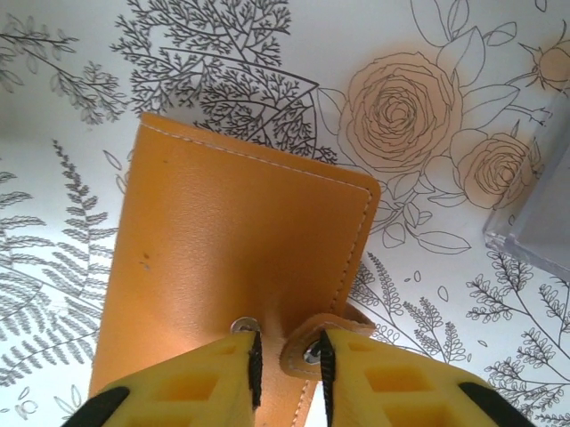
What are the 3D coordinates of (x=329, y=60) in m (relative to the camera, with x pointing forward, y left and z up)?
(0.110, -0.013, 0.049)

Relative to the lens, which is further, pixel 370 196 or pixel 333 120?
pixel 333 120

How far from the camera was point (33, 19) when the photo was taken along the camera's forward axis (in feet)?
0.340

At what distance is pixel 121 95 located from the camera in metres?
0.110

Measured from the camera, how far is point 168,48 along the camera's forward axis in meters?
0.107

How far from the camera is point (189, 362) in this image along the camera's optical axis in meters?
0.072

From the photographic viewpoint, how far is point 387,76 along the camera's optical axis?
11.2 centimetres

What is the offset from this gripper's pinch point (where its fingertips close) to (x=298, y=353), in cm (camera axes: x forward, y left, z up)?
(0.1, -0.2, -0.3)

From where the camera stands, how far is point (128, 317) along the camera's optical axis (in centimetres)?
10.1

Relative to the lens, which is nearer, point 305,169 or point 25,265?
point 305,169

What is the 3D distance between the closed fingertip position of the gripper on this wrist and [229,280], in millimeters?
24

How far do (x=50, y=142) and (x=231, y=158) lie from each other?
0.225ft

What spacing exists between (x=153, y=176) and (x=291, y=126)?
4.7 centimetres

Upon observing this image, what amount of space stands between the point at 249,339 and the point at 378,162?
0.072m

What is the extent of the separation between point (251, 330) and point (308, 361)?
1.8cm

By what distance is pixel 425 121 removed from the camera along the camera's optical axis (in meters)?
0.116

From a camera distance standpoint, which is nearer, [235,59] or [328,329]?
[328,329]

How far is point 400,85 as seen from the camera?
11.3 centimetres

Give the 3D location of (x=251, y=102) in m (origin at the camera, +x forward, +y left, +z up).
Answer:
(0.112, 0.012, 0.036)

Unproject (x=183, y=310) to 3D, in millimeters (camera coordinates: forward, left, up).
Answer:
(97, 29, -27)

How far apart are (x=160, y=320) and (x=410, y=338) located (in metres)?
0.094

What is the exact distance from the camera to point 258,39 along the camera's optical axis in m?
0.108

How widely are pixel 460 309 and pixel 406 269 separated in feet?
0.093

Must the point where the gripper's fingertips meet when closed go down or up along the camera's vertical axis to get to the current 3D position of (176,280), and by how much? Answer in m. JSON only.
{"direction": "up", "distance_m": 0.017}

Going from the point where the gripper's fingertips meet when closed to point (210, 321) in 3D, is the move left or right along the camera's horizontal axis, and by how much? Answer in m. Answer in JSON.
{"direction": "left", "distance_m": 0.023}
